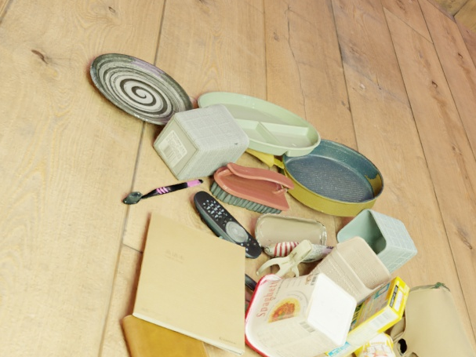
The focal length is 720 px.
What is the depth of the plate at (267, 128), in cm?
129.0
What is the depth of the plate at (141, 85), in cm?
117.4
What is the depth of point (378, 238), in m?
1.274
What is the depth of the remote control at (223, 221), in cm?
110.8
